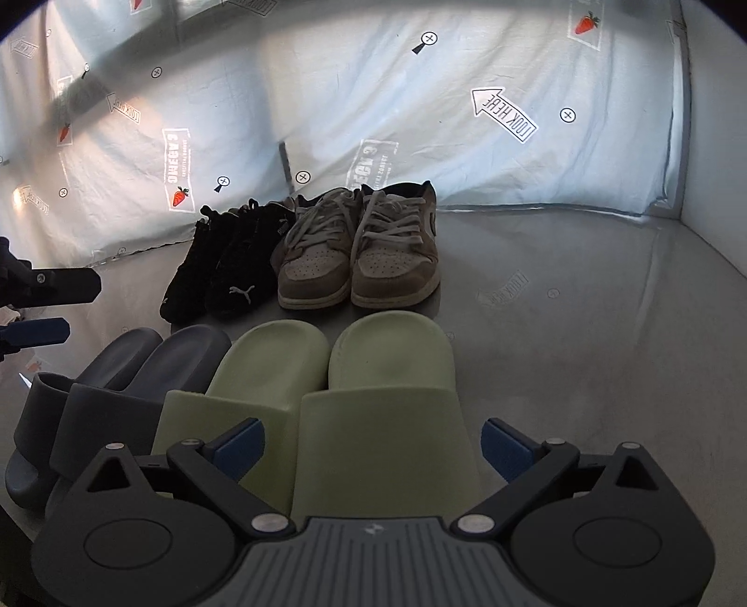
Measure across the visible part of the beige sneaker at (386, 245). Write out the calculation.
True size ≈ 8.8 cm
Edges: (352, 247), (435, 243)
Size in the image = sqrt((435 - 352)^2 + (247 - 243)^2) = 83 px
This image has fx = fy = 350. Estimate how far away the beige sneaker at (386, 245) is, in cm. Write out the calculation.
Distance = focal length * true size / size in the image = 350 * 8.8 / 83 = 37.1 cm
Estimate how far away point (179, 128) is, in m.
0.573
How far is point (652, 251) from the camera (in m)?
0.406
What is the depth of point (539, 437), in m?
0.207
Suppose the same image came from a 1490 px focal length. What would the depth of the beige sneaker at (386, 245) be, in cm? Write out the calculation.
Distance = focal length * true size / size in the image = 1490 * 8.8 / 83 = 158.0 cm
